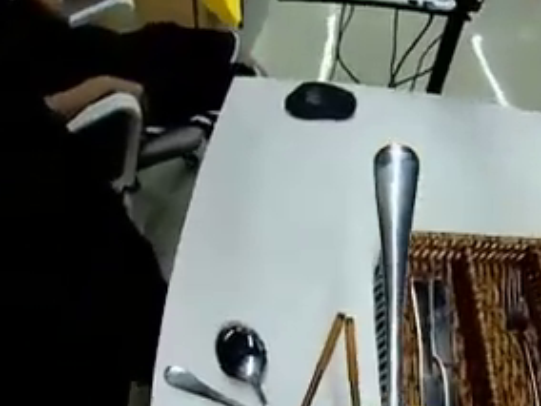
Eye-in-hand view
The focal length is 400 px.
**Question:** which is deeper point (484, 229) or point (231, 387)
**Answer:** point (484, 229)

**Question:** what's the real distance point (138, 212) to point (300, 309)
**Answer:** approximately 97.9 centimetres

**Question:** How far is point (374, 269) from me, looking through this camera?
**Answer:** approximately 40.0 centimetres

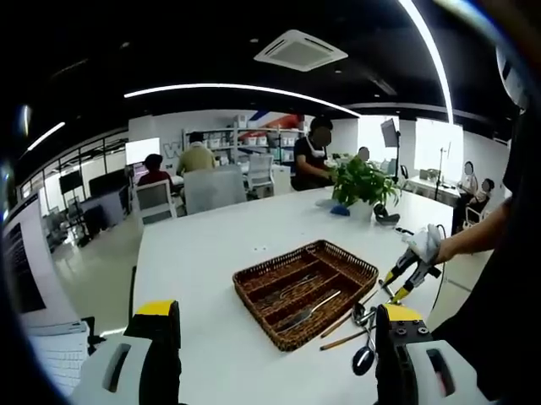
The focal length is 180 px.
**Question:** which is deeper point (333, 255) or point (309, 187)
**Answer:** point (309, 187)

**Question:** what's the real distance point (333, 255) to point (185, 133)
**Answer:** approximately 524.5 centimetres

**Question:** How far is point (196, 272) from me, looking through this camera?
**Answer:** approximately 51.6 centimetres

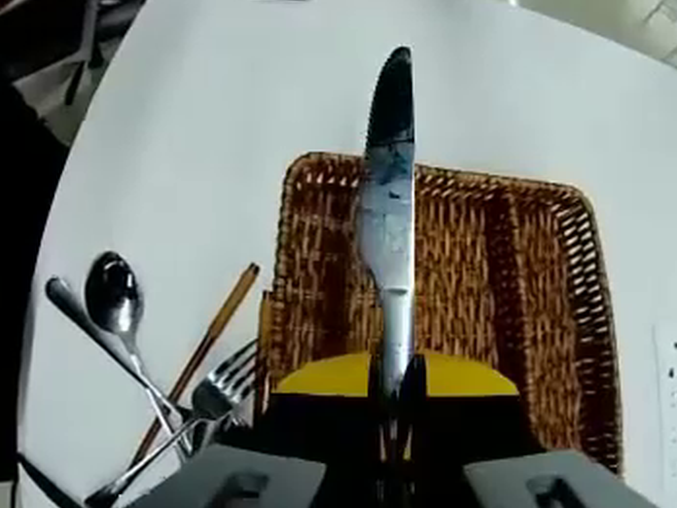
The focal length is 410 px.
**Question:** which is deeper point (473, 6) or point (127, 154)
**Answer:** point (473, 6)

**Question:** what's the real distance point (178, 47) to point (197, 329)
**Answer:** approximately 27.2 centimetres

**Question:** How far is point (197, 329) from me, looking through this camera?
**Answer:** approximately 28.3 centimetres

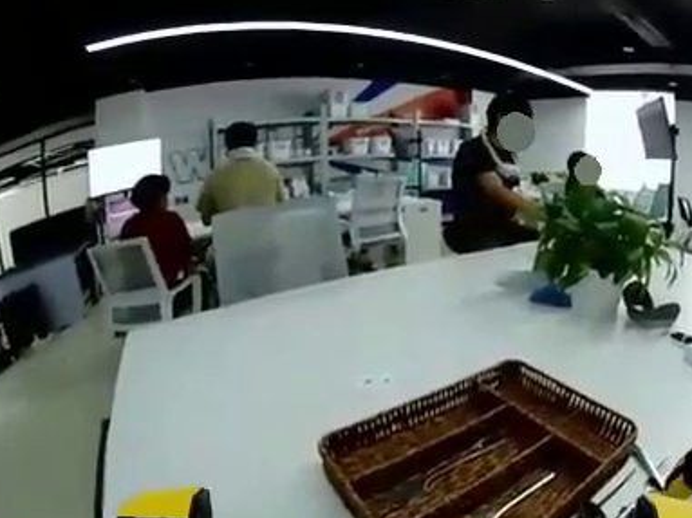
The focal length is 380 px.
**Question:** which is deeper point (499, 405) or point (396, 219)
**Answer:** point (396, 219)

**Question:** what's the real distance point (514, 111) to point (667, 439)
**Answer:** approximately 154.7 centimetres

**Question:** How far is point (662, 361) from me, looking through this camera?
**Answer:** approximately 53.9 centimetres

